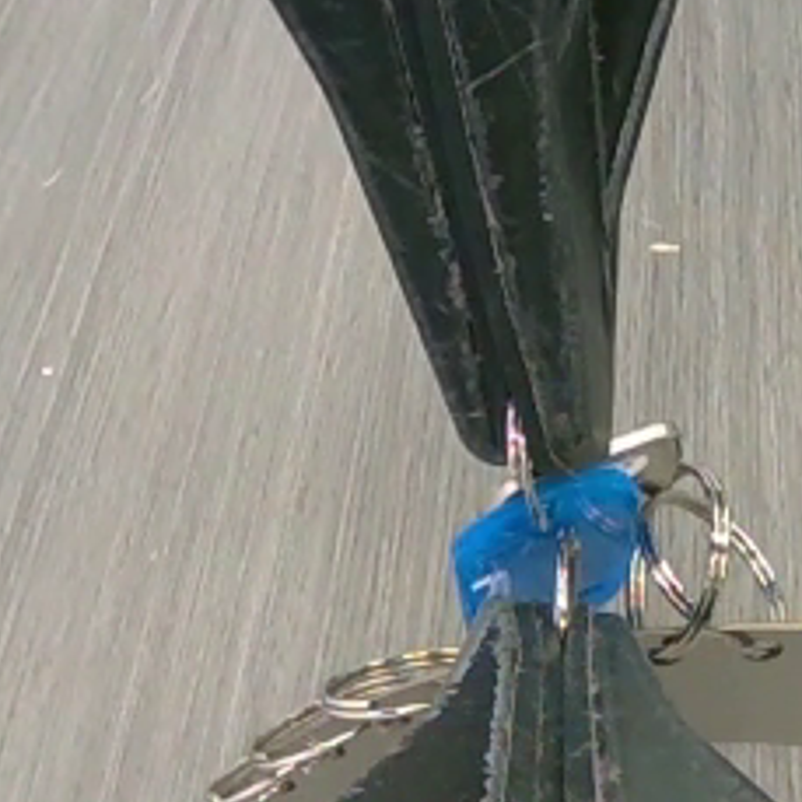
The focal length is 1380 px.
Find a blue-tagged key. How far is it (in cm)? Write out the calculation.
Pixel: (506, 551)
Edge pixels: (457, 571), (641, 525)
Apparent size = √((641 - 457)² + (571 - 525)²) = 190 px
Actual size ≈ 2.1 cm
Distance from the camera = focal length × actual size / apparent size = 1380 × 2.1 / 190 = 15.3 cm
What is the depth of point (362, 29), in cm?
11.2
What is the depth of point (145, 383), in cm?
40.8
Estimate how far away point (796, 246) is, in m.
0.376
